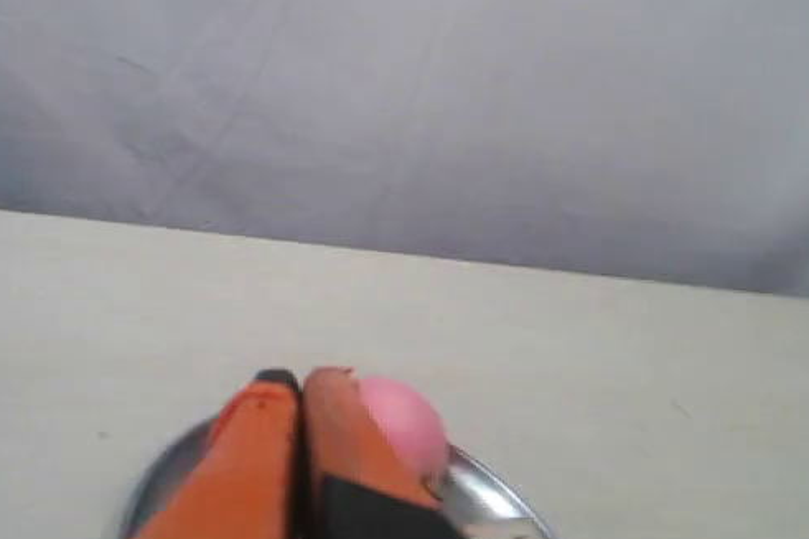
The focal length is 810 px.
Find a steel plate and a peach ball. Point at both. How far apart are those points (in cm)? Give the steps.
Steel plate: at (519, 521), depth ≈ 44.9 cm
Peach ball: at (406, 421), depth ≈ 46.5 cm
Difference in the image plane ≈ 7.8 cm
Depth difference = 46.5 − 44.9 = 1.6 cm
Straight-line distance = √(difference in the image plane² + depth difference²) = √(7.8² + 1.6²) = 8.0 cm
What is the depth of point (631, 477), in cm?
59.2
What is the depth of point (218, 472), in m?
0.086
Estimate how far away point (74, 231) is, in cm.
68.1
